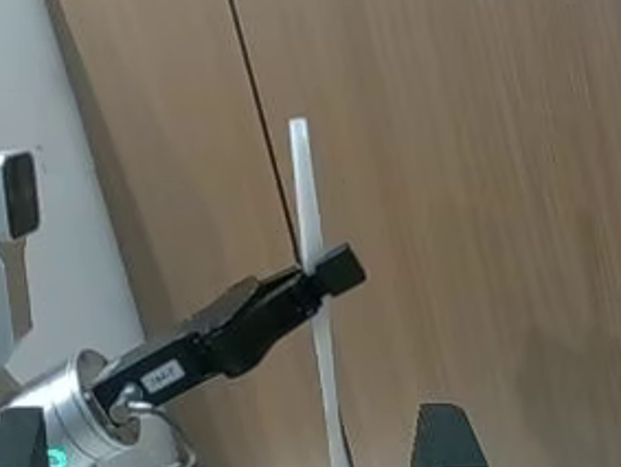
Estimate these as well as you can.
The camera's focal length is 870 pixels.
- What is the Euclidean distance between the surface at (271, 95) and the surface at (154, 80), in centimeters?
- About 19.5 centimeters, straight-line.
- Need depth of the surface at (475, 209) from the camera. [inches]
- Close to 18.6 inches.
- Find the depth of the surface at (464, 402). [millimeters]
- It's roughly 521 millimeters from the lens.
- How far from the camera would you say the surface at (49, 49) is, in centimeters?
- Roughly 95.3 centimeters.
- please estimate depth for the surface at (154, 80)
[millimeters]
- Looks like 764 millimeters.
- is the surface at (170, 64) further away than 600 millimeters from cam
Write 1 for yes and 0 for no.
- 1
